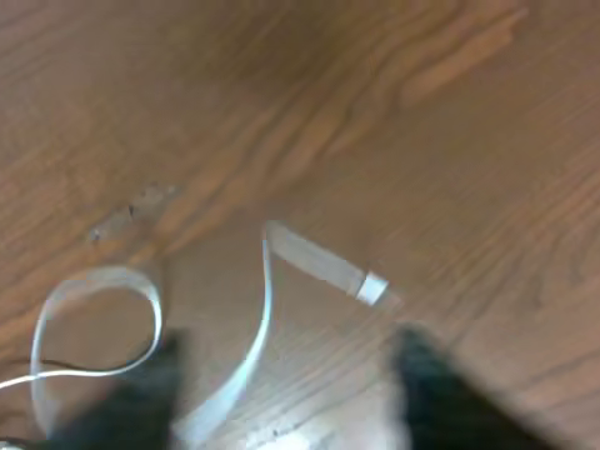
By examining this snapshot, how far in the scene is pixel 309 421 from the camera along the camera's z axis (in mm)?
308

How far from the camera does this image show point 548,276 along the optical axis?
30.6 cm

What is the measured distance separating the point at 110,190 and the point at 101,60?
0.111 m

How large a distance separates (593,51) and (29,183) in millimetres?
460

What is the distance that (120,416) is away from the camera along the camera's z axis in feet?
0.222

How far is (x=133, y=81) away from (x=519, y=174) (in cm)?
31.5

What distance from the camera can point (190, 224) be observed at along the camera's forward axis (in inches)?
12.64

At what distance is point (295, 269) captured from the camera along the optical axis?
0.315m

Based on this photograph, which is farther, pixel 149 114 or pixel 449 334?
pixel 149 114

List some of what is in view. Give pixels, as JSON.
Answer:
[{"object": "loose white cable", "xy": [260, 326]}]

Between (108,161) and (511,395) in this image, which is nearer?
(511,395)

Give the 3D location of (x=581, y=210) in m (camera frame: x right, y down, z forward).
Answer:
(0.209, -0.011, 0.308)

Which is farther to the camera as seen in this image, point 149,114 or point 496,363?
point 149,114

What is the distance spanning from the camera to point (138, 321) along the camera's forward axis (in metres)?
0.318

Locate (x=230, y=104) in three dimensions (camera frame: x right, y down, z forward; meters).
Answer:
(-0.056, -0.097, 0.325)

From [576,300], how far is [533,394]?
76 millimetres

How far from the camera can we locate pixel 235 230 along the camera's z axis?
31.9 cm

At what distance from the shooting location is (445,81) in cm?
31.8
